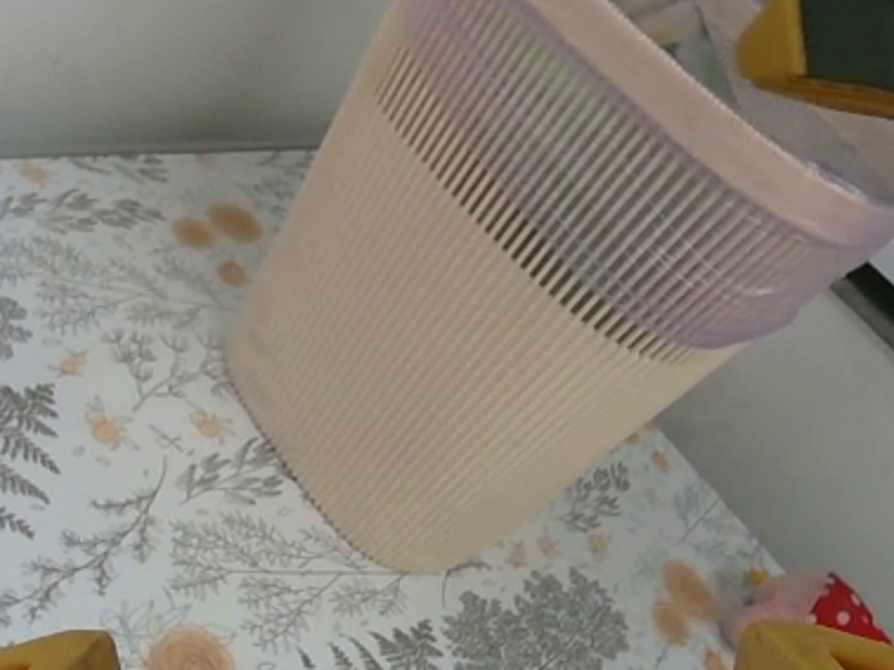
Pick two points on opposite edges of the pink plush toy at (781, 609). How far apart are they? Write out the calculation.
Actual size ≈ 8.2 cm
Edges: (733, 611), (866, 607)
Size in pixels = √((866 − 733)² + (611 − 607)²) = 133 px
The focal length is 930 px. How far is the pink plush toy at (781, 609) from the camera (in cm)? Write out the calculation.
Depth = focal length × actual size ÷ size in pixels = 930 × 8.2 ÷ 133 = 57.3 cm
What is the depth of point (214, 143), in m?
0.76
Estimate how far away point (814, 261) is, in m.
0.36
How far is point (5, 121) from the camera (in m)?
0.62
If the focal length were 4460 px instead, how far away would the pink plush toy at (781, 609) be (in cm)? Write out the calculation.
Depth = focal length × actual size ÷ size in pixels = 4460 × 8.2 ÷ 133 = 275.0 cm
